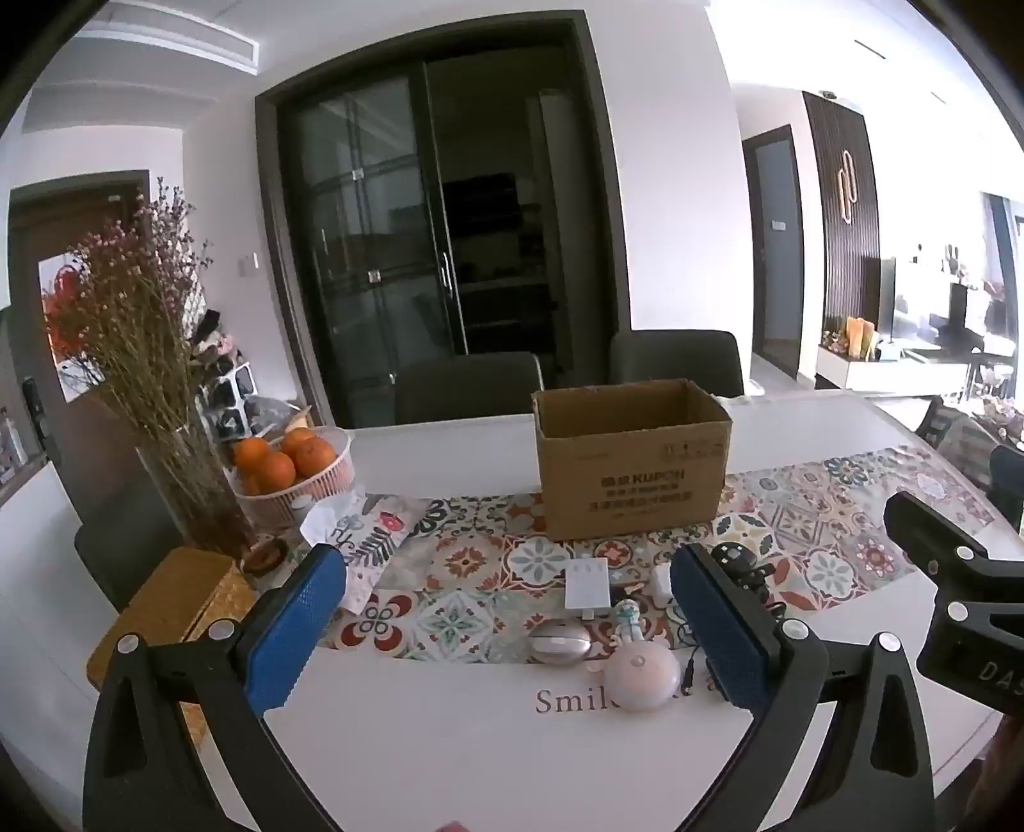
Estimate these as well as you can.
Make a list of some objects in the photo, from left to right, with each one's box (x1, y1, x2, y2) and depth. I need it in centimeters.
pink fruit basket: [230, 427, 355, 531]; 55.9 cm
orange fruit: [232, 436, 272, 474]; 61.6 cm
orange fruit: [256, 451, 296, 494]; 55.3 cm
orange fruit: [279, 427, 316, 459]; 61.7 cm
orange fruit: [294, 436, 337, 477]; 59.2 cm
white plastic bag: [300, 492, 429, 614]; 47.0 cm
black chair: [395, 352, 543, 424]; 90.8 cm
silver computer mouse: [527, 619, 592, 665]; 33.1 cm
brown cardboard box: [534, 380, 732, 540]; 42.0 cm
white square box: [565, 557, 611, 620]; 40.1 cm
pink round object: [604, 641, 682, 711]; 27.8 cm
black chair: [611, 330, 745, 397]; 93.8 cm
small astronaut figurine: [611, 598, 644, 646]; 34.8 cm
white square box: [648, 563, 673, 608]; 36.7 cm

